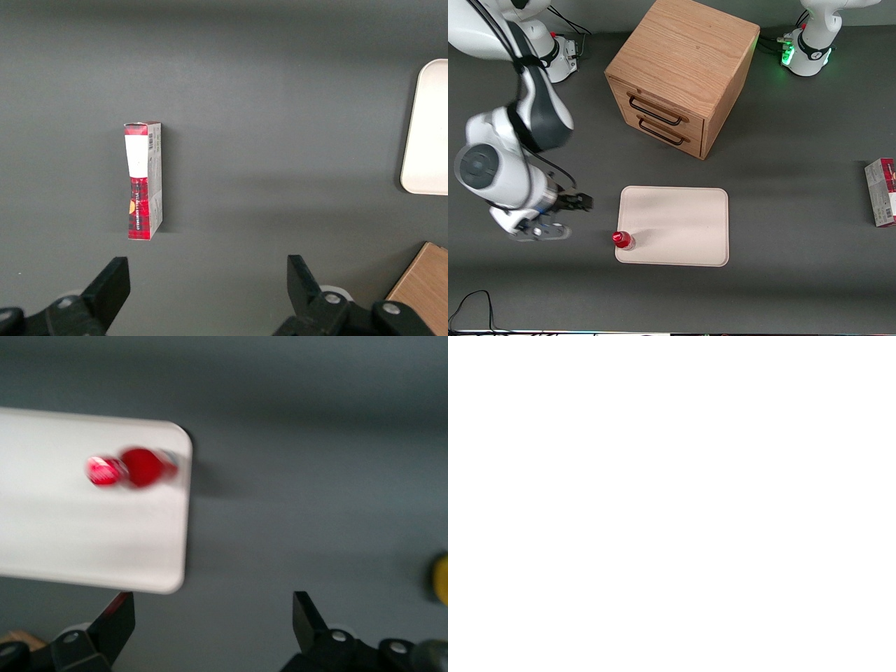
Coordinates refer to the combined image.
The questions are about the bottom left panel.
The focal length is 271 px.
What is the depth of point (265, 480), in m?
0.412
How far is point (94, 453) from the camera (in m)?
0.412
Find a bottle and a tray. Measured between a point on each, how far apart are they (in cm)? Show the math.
Bottle: at (132, 467), depth ≈ 27.3 cm
Tray: at (77, 539), depth ≈ 43.6 cm
Gap in the image plane ≈ 17.5 cm
Depth gap = 43.6 - 27.3 = 16.3 cm
Total distance = √(gap in the image plane² + depth gap²) = √(17.5² + 16.3²) = 23.9 cm
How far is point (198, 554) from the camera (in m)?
0.436
